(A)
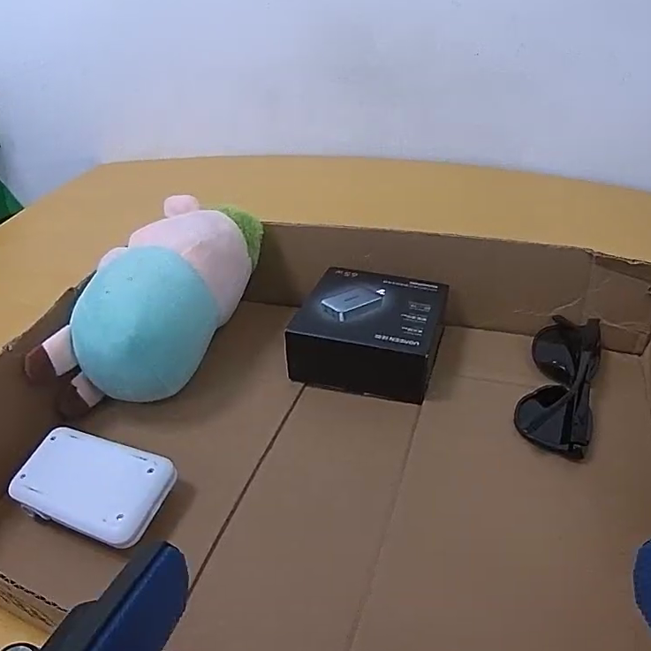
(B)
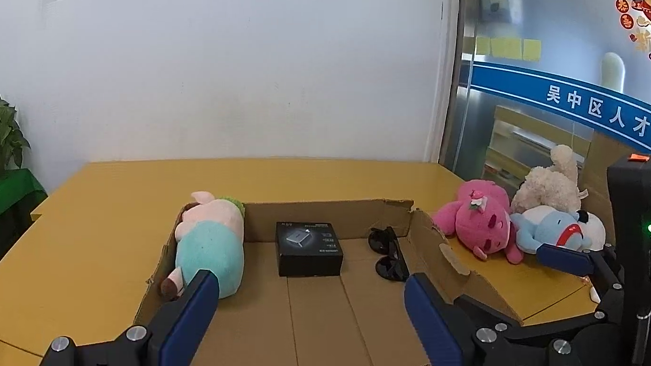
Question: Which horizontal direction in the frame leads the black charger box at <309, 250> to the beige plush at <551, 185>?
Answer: right

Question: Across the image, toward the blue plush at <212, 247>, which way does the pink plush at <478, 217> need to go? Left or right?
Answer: left

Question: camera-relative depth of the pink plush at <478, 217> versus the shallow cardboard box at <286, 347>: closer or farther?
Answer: farther

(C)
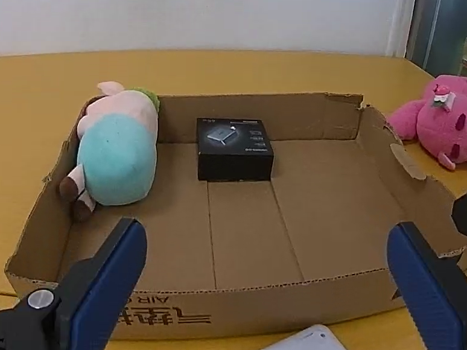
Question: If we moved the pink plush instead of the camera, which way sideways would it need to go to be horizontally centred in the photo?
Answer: left

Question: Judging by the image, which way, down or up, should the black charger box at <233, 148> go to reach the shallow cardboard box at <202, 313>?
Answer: down

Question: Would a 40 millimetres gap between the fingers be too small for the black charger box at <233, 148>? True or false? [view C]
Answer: true

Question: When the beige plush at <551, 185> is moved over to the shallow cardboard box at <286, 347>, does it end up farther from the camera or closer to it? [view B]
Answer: closer

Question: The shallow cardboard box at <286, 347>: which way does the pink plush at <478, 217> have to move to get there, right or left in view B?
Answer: left

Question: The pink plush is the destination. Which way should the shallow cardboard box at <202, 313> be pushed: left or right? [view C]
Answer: right

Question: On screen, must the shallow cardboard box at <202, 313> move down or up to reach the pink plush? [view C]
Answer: up

